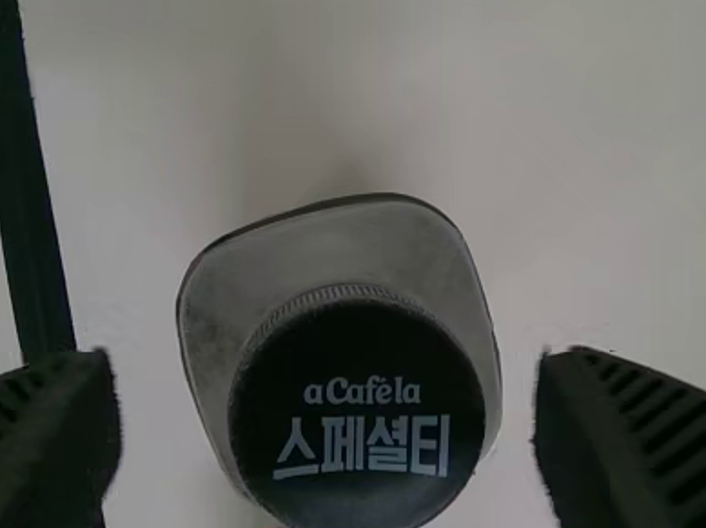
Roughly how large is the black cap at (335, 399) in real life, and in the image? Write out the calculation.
Actual span ~ 4.0 cm
Edge pixels: (262, 326), (444, 508)
Apparent span = sqrt((444 - 262)**2 + (508 - 326)**2) = 257 px
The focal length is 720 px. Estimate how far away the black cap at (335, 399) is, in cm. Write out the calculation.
Distance = focal length * actual span / apparent span = 720 * 4.0 / 257 = 11.2 cm
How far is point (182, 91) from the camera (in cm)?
25.2
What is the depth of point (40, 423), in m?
0.10
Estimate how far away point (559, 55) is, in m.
0.26
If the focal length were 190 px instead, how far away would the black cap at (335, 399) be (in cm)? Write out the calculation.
Distance = focal length * actual span / apparent span = 190 * 4.0 / 257 = 3.0 cm
